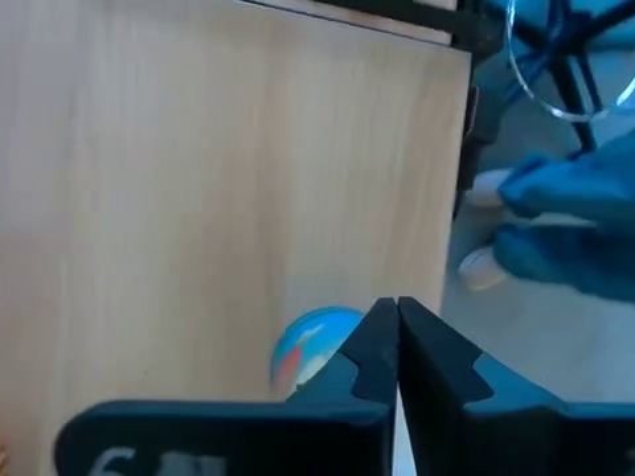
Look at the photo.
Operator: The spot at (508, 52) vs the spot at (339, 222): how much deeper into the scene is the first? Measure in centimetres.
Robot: About 91.0 cm
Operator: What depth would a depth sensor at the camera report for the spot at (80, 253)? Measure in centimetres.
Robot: About 21.1 cm
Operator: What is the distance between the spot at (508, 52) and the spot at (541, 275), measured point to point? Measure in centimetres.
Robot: About 62.3 cm
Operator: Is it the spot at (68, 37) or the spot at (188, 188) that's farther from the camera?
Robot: The spot at (68, 37)
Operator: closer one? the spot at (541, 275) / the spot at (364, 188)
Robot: The spot at (364, 188)
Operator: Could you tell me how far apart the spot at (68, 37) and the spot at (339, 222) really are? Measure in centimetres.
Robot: About 27.0 cm
